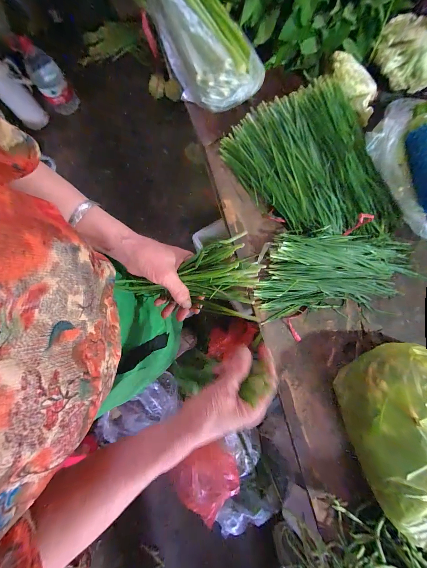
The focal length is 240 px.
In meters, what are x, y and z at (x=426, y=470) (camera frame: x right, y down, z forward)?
(0.308, 0.269, 0.335)

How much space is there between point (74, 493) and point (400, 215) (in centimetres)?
70.9

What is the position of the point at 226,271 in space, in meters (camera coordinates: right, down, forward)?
(0.016, -0.015, 0.288)

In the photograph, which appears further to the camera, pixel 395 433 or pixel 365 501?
pixel 365 501

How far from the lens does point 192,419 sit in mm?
269

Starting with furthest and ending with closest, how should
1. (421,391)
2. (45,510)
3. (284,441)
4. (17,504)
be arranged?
(284,441), (421,391), (45,510), (17,504)

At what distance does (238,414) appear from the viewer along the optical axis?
0.265 metres

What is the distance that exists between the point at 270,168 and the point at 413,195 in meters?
0.295

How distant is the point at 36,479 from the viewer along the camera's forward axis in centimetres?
19.4

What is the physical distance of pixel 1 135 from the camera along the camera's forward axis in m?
0.234

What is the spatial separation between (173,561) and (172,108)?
166.1 centimetres

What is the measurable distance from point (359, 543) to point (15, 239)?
2.243 ft

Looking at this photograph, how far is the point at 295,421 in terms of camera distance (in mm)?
476

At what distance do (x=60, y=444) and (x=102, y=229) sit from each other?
230mm

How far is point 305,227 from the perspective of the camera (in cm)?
48.2

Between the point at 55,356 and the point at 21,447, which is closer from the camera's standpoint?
the point at 21,447

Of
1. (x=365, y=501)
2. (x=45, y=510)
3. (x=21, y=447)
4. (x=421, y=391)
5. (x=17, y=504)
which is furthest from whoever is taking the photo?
(x=365, y=501)

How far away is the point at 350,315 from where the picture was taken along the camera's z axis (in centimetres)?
49.1

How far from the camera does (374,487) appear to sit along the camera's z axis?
1.240 ft

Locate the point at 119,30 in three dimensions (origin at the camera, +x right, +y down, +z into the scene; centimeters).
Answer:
(-23.2, -62.6, 58.9)

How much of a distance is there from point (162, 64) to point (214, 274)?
1.919ft

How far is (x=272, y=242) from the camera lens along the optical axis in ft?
1.578
